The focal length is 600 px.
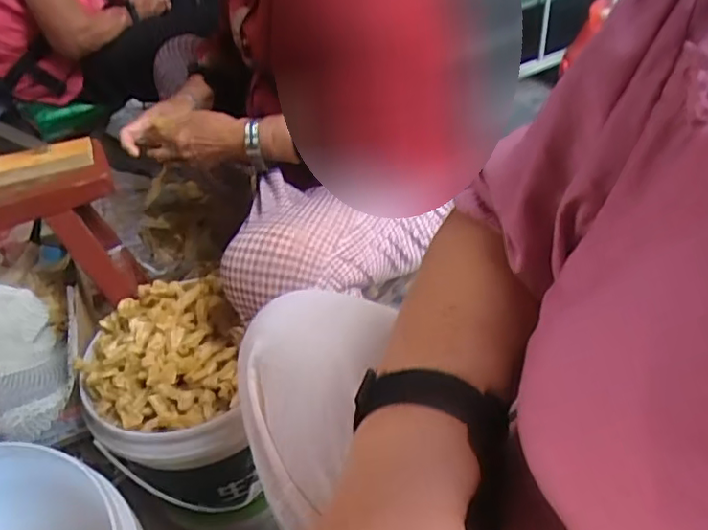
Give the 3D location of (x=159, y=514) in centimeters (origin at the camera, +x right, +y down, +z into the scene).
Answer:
(-27.3, 35.1, 83.4)

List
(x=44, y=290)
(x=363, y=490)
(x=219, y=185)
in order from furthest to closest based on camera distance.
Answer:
1. (x=219, y=185)
2. (x=44, y=290)
3. (x=363, y=490)

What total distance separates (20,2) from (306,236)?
0.86 metres

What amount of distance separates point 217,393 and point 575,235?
0.50m

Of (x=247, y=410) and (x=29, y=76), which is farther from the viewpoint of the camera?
(x=29, y=76)

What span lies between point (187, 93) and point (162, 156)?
153mm

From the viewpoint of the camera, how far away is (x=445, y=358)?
0.29 metres

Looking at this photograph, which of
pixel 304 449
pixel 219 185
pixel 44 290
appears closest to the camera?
pixel 304 449

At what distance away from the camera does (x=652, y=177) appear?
0.760 ft

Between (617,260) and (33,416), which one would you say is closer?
(617,260)

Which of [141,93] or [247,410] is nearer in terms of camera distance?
[247,410]

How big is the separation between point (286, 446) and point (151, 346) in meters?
0.30

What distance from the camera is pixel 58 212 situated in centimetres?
77.4

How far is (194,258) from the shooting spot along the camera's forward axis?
1195 mm

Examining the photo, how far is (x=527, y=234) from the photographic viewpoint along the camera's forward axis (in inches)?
12.15

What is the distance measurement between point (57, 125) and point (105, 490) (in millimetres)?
1009

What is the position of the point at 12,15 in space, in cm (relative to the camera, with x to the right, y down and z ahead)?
(-64.9, -47.5, 112.8)

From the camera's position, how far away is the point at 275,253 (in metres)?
0.62

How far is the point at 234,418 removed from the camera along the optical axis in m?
0.66

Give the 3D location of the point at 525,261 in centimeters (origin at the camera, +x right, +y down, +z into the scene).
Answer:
(9.0, -0.2, 31.4)

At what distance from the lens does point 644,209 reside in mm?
234

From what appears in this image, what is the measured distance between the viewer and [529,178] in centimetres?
30.7

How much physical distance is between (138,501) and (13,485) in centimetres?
28.0
